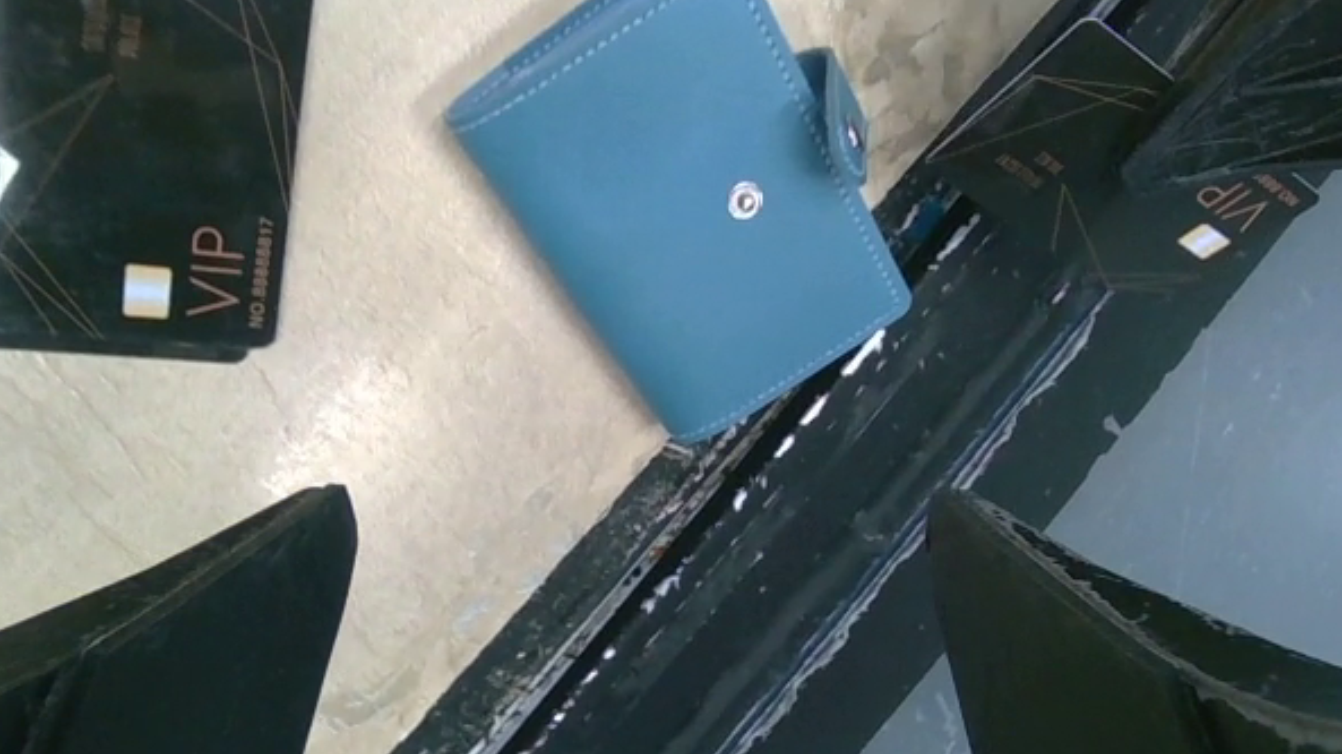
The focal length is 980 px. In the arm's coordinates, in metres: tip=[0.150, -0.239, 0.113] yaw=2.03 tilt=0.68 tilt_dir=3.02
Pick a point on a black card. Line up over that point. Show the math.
Black card: at (1053, 134)
Going straight down, the gripper lands at: (476, 333)
Offset right in the picture ≈ 0.133 m
Offset up in the picture ≈ 0.049 m
Picture right, in the arm's axes = (cos(yaw), sin(yaw)) = (cos(2.03), sin(2.03)) = (-0.443, 0.896)
Picture up, in the arm's axes = (-sin(yaw), cos(yaw)) = (-0.896, -0.443)
Move = offset right × picture right + offset up × picture up = 0.133 × (-0.443, 0.896) + 0.049 × (-0.896, -0.443) = (-0.103, 0.097) m
New position = tip + move = (0.150, -0.239) + (-0.103, 0.097) = (0.047, -0.142) m
Length of the move = √((-0.103)² + 0.097²) = 0.141 m
Lined up to begin with (within 0.02 m)? 0.141 ≥ 0.02, so no
